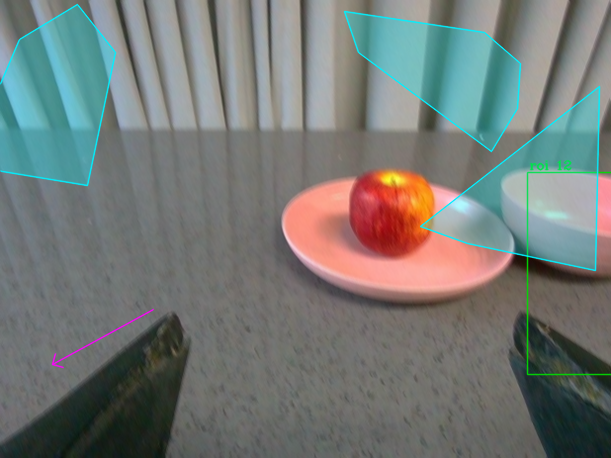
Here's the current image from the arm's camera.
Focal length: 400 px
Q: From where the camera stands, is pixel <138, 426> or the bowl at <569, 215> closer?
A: Pixel <138, 426>.
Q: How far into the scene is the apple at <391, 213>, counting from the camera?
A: 29.6 cm.
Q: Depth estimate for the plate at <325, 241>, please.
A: 35.2 cm.
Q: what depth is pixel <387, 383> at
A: 22.3 cm.
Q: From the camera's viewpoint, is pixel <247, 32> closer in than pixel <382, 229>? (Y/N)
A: N.
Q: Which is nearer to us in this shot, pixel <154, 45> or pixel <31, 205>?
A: Pixel <31, 205>.
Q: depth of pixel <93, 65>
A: 68.2 cm.
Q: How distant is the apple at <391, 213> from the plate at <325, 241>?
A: 7.6 cm.
